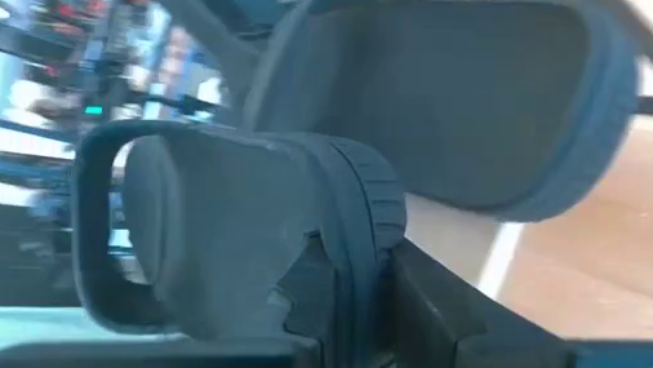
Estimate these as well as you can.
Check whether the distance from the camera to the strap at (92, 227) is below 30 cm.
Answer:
yes
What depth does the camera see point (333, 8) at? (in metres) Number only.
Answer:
0.20
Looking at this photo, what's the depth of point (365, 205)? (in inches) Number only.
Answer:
4
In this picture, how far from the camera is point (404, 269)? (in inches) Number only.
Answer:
3
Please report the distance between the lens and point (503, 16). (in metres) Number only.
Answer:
0.14
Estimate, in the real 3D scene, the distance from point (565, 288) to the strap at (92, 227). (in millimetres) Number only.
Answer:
271
